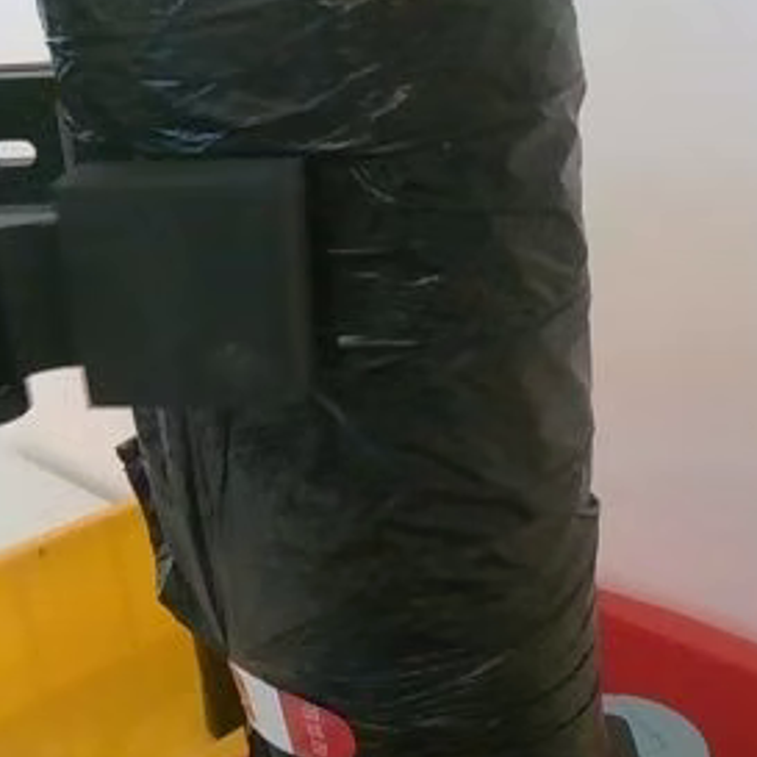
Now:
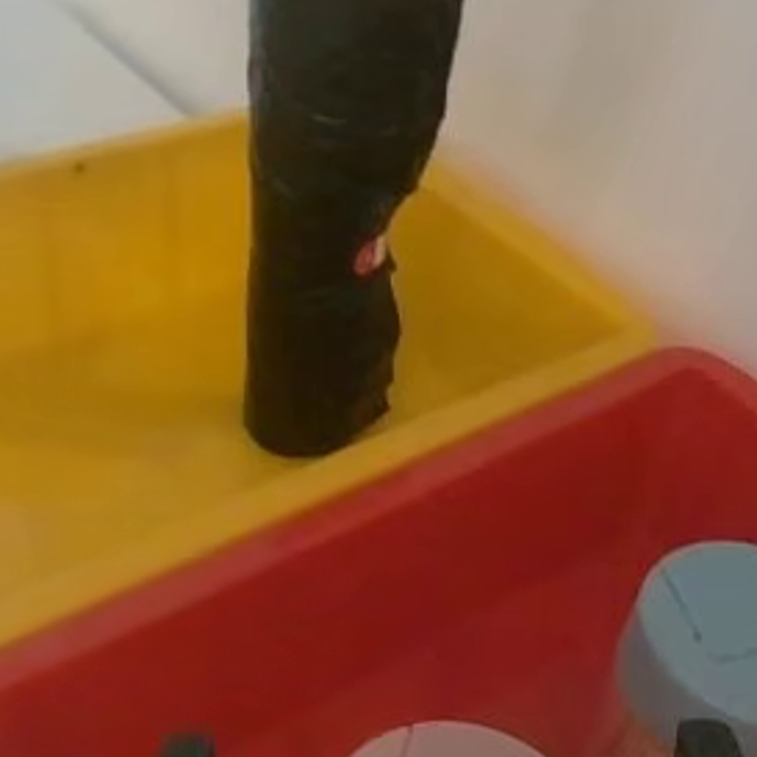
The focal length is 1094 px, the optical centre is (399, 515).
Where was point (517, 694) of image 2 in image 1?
out of view
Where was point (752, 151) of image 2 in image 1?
hidden
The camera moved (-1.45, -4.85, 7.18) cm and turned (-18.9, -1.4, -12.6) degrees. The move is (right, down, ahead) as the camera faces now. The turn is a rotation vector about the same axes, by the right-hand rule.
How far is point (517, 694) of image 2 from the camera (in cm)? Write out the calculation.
Same point in image 1: out of view, so can't triangulate
Depth ≈ 31.4 cm
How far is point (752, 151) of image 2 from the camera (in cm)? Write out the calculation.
Same point in image 1: hidden, so can't triangulate
Depth ≈ 32.5 cm
